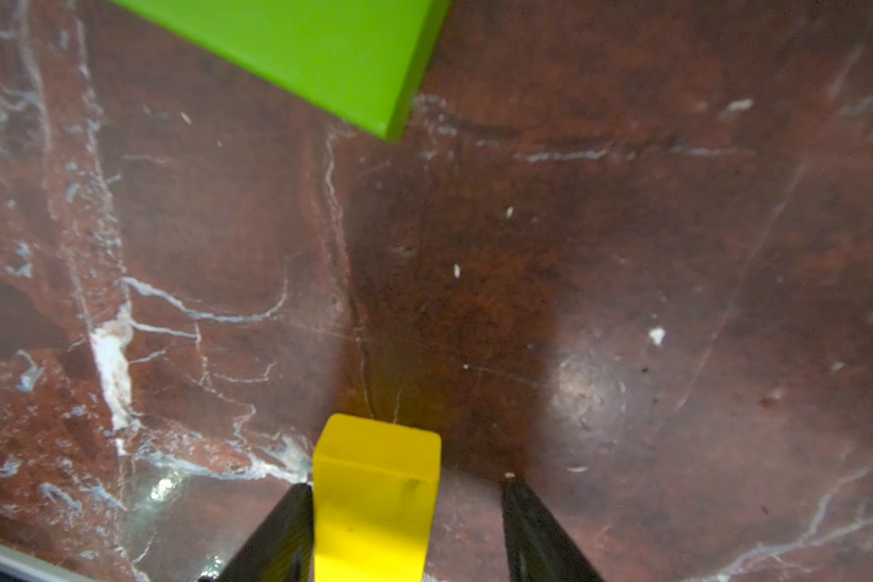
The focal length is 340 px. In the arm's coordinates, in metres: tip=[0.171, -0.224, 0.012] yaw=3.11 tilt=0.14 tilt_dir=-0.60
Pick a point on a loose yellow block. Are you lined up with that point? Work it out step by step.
Loose yellow block: pixel (371, 510)
Spot straight below the gripper: (408, 500)
Offset right in the picture ~ -0.008 m
Offset up in the picture ~ 0.009 m, ignoring height (the point only appears below the landing spot because of the viewpoint)
Picture right, in the arm's axes = (cos(yaw), sin(yaw)) = (cos(3.11), sin(3.11)) = (-1.000, 0.032)
Picture up, in the arm's axes = (-sin(yaw), cos(yaw)) = (-0.032, -1.000)
Move = offset right * picture right + offset up * picture up = -0.008 * (-1.000, 0.032) + 0.009 * (-0.032, -1.000) = (0.008, -0.009) m
Target = tip + move = (0.171, -0.224) + (0.008, -0.009) = (0.179, -0.233) m
Length of the move = sqrt(0.008**2 + (-0.009)**2) = 0.012 m
Lined up (within 0.02 m)? 0.012 < 0.02, so yes
